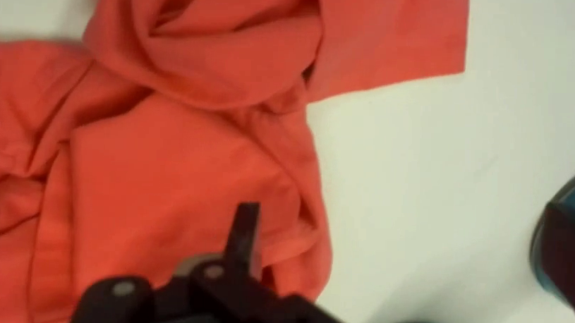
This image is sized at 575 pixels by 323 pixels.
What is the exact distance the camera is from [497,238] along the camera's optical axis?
0.388 metres

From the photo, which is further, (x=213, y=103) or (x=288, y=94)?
(x=288, y=94)

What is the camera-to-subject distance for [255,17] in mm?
228

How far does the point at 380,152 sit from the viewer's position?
1.067 feet

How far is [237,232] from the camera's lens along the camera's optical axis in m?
0.136

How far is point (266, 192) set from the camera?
279 mm

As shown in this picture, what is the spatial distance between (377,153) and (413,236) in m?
0.077

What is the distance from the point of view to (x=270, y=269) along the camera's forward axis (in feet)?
1.010

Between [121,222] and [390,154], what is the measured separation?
0.545ft

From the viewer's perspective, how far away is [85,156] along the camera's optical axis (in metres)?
0.247

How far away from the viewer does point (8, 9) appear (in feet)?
0.776

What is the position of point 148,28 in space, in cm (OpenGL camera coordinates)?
(-5.8, 5.5, -21.6)

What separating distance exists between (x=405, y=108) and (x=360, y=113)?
0.030 metres

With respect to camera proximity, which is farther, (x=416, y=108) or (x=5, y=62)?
(x=416, y=108)

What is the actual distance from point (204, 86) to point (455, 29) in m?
0.153

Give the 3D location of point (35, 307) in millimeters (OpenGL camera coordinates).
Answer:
(-127, -74, -265)

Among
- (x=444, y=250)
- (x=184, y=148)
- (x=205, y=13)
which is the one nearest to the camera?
(x=205, y=13)

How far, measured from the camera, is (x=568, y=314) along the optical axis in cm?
45.7

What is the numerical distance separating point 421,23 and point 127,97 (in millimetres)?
160

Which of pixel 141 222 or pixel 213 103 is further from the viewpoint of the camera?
pixel 141 222

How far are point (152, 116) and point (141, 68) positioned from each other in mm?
32

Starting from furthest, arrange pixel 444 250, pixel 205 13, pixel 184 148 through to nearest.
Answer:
pixel 444 250 → pixel 184 148 → pixel 205 13

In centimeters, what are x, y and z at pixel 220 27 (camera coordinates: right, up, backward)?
(-2.9, 5.7, -22.2)
